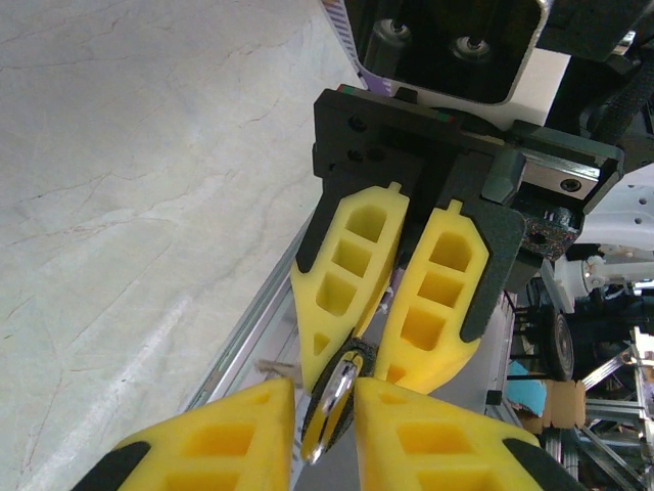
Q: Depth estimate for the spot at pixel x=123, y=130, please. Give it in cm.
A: 30.8 centimetres
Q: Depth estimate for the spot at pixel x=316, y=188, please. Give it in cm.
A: 47.2 centimetres
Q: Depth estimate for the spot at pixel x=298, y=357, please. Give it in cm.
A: 40.8 centimetres
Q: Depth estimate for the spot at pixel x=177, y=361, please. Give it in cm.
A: 31.1 centimetres
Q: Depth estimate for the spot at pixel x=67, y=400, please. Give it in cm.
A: 25.3 centimetres
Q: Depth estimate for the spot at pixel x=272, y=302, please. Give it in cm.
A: 39.3 centimetres
